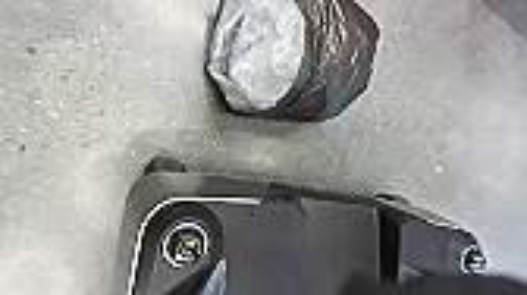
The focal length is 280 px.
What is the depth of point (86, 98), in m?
0.557
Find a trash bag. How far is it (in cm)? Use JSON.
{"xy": [293, 51], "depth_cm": 44.4}
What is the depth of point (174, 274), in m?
0.345
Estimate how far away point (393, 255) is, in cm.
50.6
